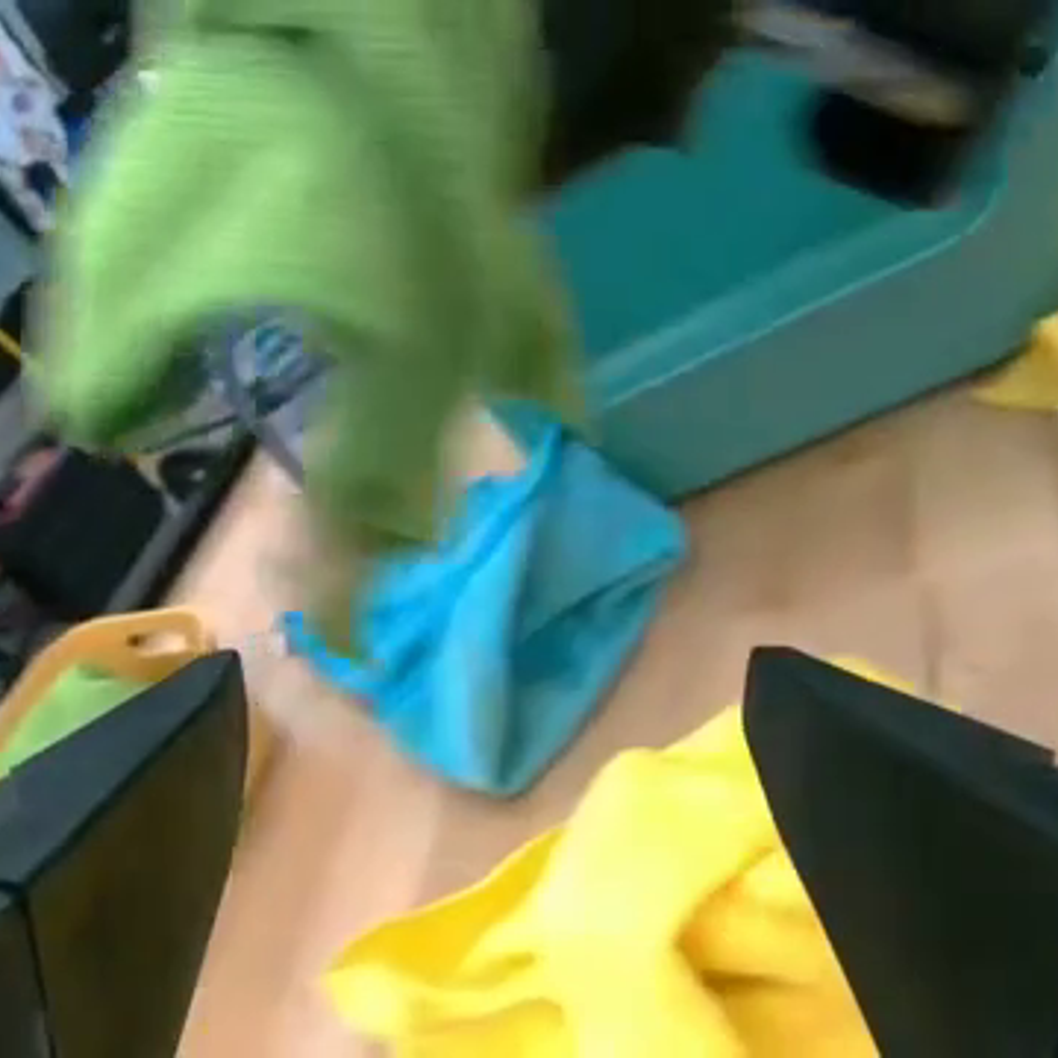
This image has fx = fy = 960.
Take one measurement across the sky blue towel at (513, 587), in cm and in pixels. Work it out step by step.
Actual span ~ 15.1 cm
Edges: (385, 727), (616, 476)
Span in the image = sqrt((616 - 385)**2 + (727 - 476)**2) = 341 px
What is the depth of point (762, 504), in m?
0.435
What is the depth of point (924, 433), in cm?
41.1
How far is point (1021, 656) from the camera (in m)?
0.315
